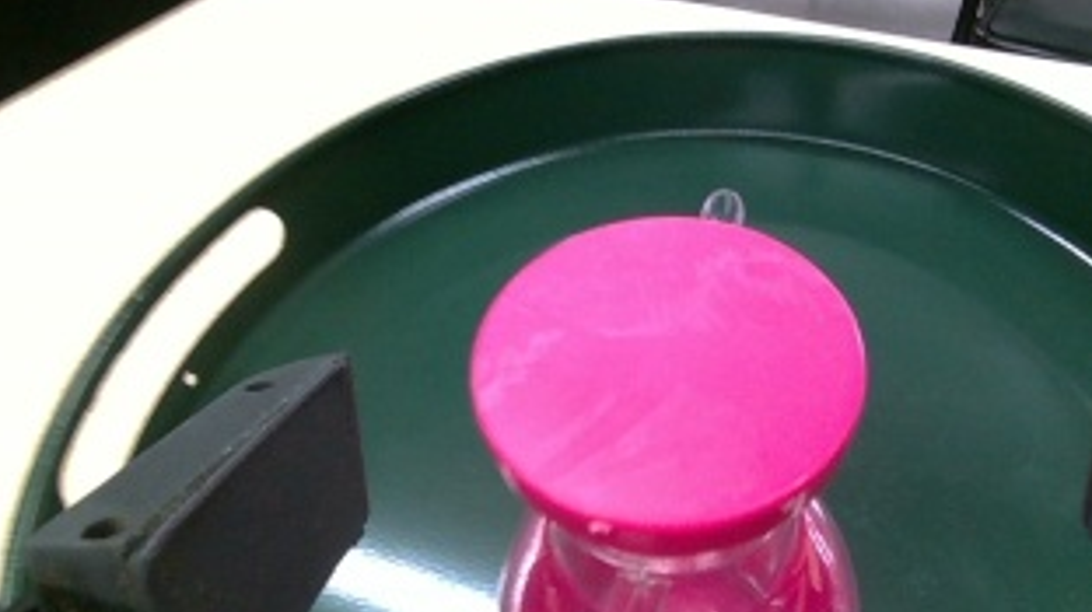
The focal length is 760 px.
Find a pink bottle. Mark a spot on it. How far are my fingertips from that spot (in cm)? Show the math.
Where the fingertips would meet: pixel (712, 390), depth ~ 11.2 cm
Pink bottle: pixel (666, 379), depth ~ 8.1 cm
Ahead = object depth - fingertip depth = 8.1 - 11.2 = -3.1 cm
Right of the fingertips ~ -0.7 cm
Down from the fingertips ~ -0.3 cm
Total distance = sqrt(ahead**2 + right**2 + down**2) = sqrt((-3.1)**2 + (-0.7)**2 + (-0.3)**2) = 3.2 cm
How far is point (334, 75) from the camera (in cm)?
37.1
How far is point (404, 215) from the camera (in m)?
0.286
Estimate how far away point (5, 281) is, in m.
0.279
